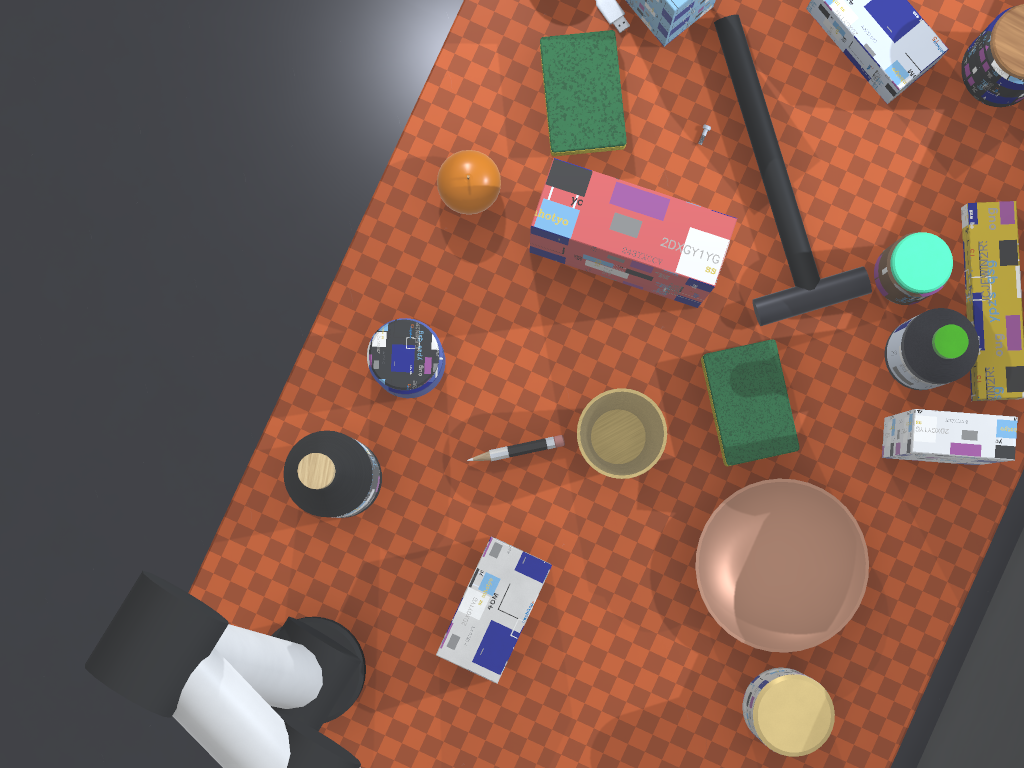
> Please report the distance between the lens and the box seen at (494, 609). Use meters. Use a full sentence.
From where the picture was taken, the box seen at (494, 609) is about 2.21 m away.
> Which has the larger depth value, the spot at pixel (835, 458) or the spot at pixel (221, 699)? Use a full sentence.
Of the spot at pixel (835, 458) and the spot at pixel (221, 699), the more remote from the camera is the spot at pixel (835, 458).
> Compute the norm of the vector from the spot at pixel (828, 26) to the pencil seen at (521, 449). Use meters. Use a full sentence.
As the crow flies, the spot at pixel (828, 26) to the pencil seen at (521, 449) is 0.50 m.
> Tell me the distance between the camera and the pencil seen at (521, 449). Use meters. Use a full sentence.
The distance between the lens and the pencil seen at (521, 449) is 2.29 m.
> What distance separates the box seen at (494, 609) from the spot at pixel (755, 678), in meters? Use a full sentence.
As the crow flies, the box seen at (494, 609) to the spot at pixel (755, 678) is 0.26 m.
